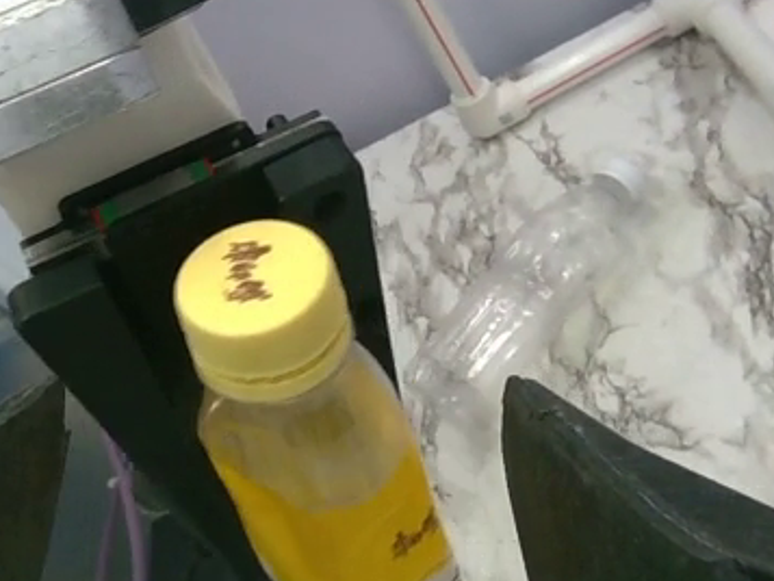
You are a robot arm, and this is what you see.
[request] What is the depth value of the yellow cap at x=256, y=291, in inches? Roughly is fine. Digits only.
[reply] 6
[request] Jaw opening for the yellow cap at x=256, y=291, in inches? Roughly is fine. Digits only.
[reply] 1
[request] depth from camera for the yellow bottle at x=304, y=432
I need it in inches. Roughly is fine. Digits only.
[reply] 6
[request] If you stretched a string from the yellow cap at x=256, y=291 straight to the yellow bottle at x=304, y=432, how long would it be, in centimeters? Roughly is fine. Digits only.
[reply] 3
